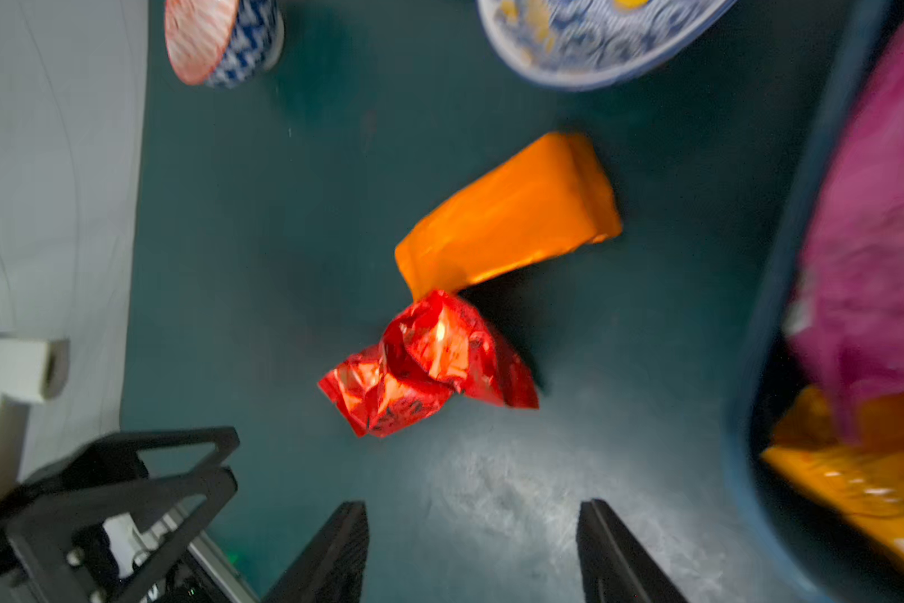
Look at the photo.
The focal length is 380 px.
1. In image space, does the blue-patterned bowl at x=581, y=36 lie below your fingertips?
no
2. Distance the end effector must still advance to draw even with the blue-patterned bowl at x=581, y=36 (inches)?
6.0 in
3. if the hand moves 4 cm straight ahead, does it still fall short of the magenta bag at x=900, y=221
no
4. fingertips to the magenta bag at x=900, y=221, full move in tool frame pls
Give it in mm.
right by 105 mm, up by 67 mm, forward by 27 mm
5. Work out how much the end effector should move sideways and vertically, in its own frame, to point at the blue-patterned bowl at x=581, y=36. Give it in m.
right by 0.059 m, up by 0.119 m
